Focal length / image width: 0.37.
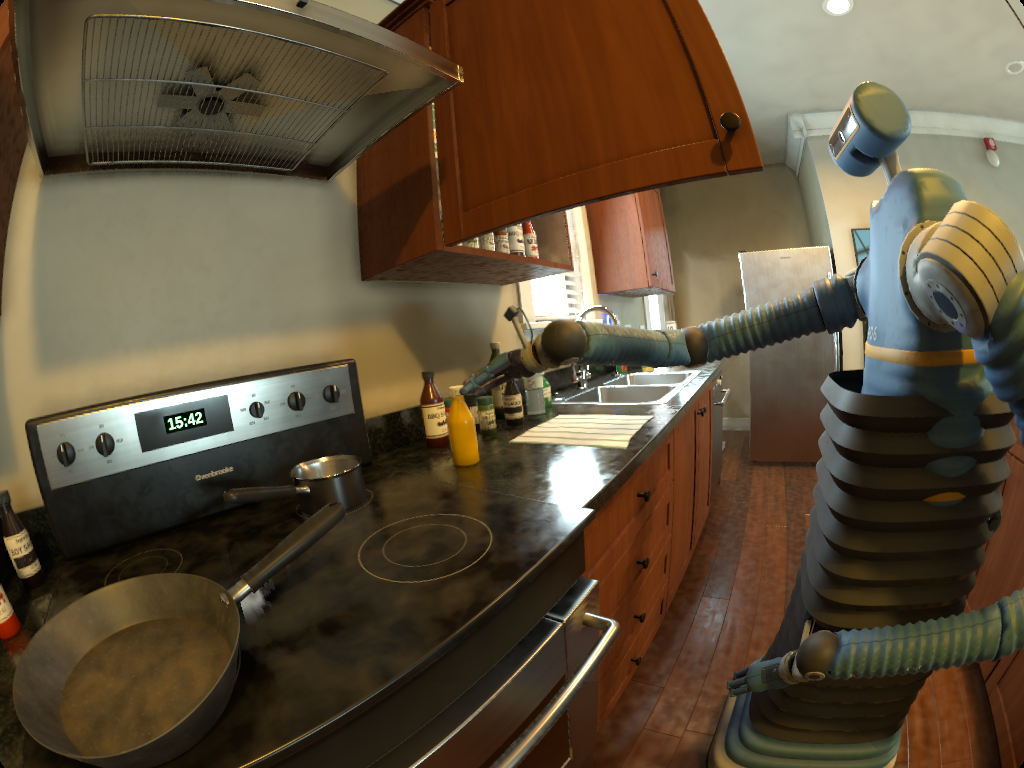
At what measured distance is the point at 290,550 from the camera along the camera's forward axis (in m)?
0.335

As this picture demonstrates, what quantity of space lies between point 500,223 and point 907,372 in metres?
0.722

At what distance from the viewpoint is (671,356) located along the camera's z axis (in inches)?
34.35

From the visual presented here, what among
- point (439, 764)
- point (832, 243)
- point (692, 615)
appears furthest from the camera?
point (832, 243)

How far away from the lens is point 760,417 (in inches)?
99.06

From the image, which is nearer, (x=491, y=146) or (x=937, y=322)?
(x=937, y=322)

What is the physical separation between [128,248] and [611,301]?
230.7cm

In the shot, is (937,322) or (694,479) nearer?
(937,322)

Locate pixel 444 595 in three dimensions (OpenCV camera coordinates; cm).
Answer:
(-7.1, 22.2, 35.6)

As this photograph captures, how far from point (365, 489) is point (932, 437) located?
3.081 feet

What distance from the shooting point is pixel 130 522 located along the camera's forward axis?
0.403 m

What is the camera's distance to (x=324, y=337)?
859 mm

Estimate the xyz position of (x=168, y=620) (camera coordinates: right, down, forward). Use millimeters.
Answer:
(-386, 266, 246)

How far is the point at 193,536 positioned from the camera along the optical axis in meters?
0.464

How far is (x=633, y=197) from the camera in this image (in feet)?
6.132

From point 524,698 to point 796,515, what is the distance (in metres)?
2.207

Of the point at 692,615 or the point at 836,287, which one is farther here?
the point at 692,615

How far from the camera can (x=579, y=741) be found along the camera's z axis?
1.686ft

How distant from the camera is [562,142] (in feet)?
1.837

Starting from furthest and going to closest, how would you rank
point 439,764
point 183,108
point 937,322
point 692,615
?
point 692,615
point 183,108
point 937,322
point 439,764

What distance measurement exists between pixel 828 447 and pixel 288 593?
85.4 centimetres

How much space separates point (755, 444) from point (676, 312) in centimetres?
173.7

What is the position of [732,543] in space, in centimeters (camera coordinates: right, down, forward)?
(117.3, 84.9, 168.7)
